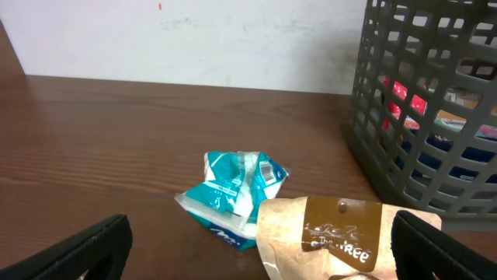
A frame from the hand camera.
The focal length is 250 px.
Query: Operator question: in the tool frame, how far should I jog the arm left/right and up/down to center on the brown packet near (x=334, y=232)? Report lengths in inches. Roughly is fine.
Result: Go 3 in right and 4 in down.
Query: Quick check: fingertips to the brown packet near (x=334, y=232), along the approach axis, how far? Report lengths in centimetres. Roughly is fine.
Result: About 10 cm, forward only.
